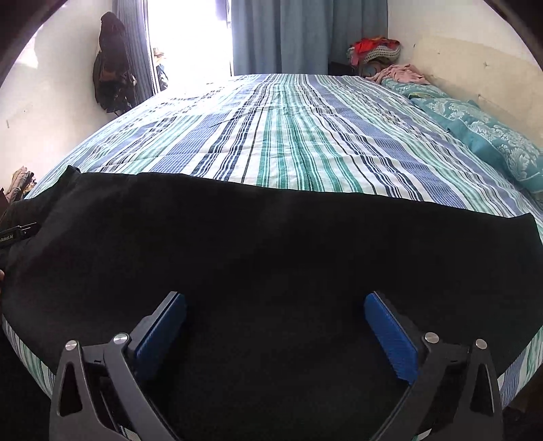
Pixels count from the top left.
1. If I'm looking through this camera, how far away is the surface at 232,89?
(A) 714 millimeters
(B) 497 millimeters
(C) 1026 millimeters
A
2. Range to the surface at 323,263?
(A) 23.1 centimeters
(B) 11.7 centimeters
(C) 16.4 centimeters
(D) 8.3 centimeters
B
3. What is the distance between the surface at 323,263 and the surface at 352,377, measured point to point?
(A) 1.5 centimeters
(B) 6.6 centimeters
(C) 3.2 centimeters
B
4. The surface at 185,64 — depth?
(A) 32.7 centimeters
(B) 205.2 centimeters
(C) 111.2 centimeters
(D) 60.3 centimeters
B
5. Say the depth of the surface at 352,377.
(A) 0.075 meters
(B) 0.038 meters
A
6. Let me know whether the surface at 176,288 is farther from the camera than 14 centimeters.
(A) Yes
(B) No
B
